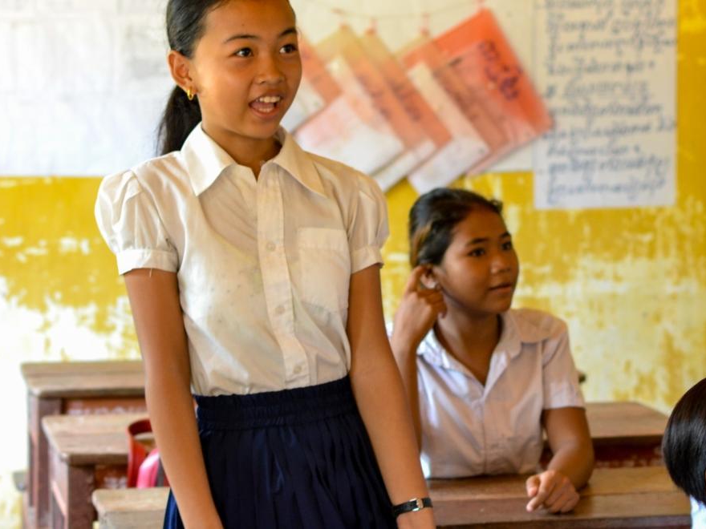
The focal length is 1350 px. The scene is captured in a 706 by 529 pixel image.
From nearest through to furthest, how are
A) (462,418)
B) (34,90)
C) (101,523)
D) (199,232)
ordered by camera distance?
(199,232)
(101,523)
(462,418)
(34,90)

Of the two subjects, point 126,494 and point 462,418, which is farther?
point 462,418

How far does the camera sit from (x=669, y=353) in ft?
14.9

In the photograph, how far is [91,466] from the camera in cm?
250

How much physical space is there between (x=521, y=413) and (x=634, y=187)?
2.18 metres

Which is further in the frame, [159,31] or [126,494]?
[159,31]

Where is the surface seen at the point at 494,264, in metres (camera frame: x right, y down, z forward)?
(0.26, 0.00, 2.46)

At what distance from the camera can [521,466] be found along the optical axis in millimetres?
2449

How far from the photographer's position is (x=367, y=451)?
160 cm

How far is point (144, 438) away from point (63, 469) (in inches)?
10.3

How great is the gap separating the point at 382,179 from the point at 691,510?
256 cm

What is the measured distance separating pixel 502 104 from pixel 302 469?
2.99 meters

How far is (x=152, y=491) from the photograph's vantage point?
2047 mm

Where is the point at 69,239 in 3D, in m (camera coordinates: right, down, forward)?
(-0.89, -0.08, 4.26)

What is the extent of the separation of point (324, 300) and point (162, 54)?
9.23 feet

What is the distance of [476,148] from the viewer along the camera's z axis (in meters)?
4.38

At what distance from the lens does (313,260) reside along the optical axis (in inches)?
61.6

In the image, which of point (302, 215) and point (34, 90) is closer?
point (302, 215)

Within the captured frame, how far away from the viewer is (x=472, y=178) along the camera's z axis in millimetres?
4388

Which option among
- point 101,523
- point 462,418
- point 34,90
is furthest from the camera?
point 34,90

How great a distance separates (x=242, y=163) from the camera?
5.22 ft

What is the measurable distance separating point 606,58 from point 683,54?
0.27m

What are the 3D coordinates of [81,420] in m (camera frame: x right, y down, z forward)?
(-0.57, 0.33, 2.86)
